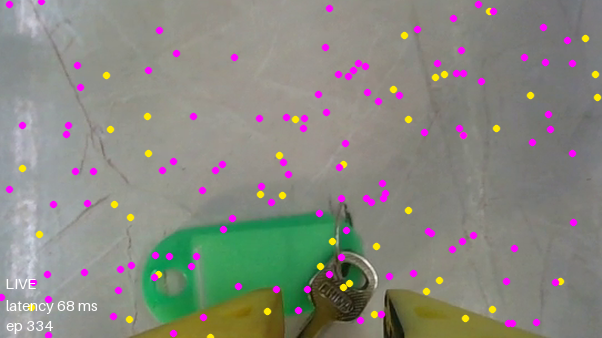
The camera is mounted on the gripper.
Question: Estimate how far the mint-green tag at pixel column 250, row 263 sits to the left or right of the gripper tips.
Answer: left 1.8 cm

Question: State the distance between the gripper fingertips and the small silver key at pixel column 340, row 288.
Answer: roughly 0.6 cm

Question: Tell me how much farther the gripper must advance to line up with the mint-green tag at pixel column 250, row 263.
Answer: roughly 0.6 cm

